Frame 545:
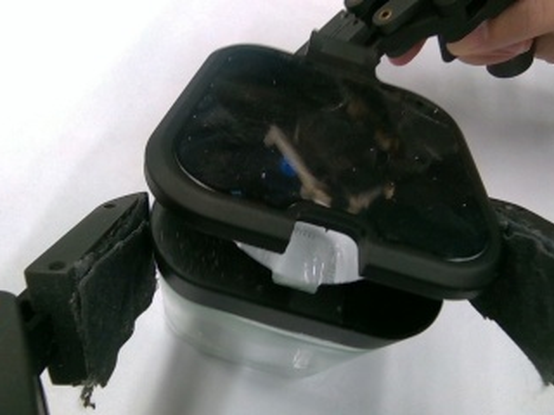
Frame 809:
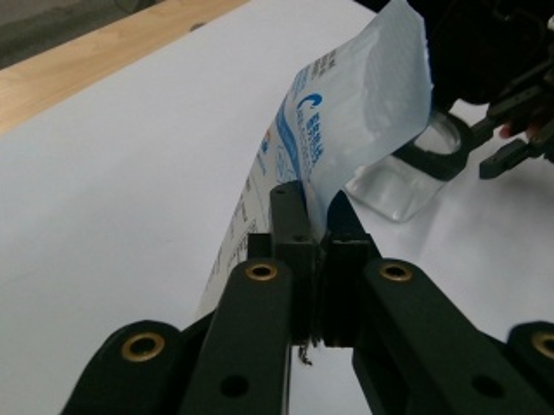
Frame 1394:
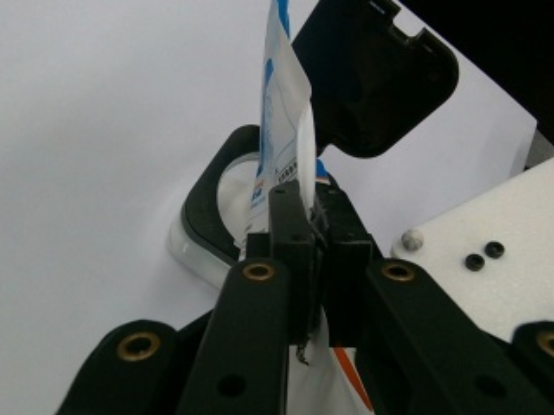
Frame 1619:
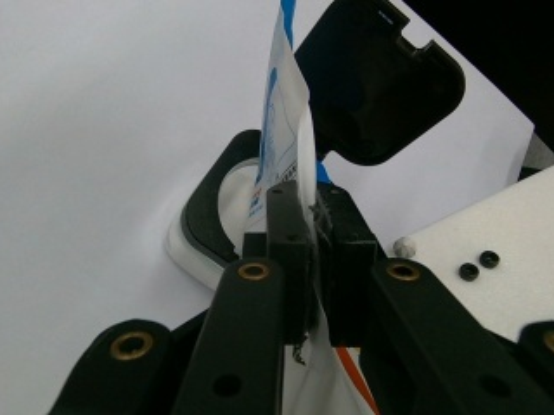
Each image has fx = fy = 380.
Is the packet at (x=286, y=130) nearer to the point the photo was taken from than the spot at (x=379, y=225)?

Yes.

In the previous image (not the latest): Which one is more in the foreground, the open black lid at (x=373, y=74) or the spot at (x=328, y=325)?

The spot at (x=328, y=325).

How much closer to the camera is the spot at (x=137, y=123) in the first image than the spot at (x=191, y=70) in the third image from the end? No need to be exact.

0.20 metres.

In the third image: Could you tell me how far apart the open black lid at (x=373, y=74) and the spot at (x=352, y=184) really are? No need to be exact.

0.15 metres.

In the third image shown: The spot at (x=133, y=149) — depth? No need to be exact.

0.26 metres.

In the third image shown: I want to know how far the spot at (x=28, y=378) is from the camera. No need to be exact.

0.20 metres.

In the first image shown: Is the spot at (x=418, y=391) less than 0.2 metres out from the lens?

Yes.

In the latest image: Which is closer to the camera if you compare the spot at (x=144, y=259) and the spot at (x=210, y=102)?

The spot at (x=144, y=259).

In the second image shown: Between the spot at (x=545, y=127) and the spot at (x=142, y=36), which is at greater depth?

The spot at (x=142, y=36).

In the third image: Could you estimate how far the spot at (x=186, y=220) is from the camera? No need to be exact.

0.18 metres.

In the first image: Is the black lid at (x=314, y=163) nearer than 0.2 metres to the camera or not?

Yes.

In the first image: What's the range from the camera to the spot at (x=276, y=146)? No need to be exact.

0.08 metres.

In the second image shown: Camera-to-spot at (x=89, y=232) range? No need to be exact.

0.26 metres.

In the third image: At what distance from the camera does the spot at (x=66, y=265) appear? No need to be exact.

0.22 metres.

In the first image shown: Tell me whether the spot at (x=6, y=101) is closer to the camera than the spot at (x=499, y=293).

No.

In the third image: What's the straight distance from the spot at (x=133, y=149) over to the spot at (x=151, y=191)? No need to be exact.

0.03 metres.

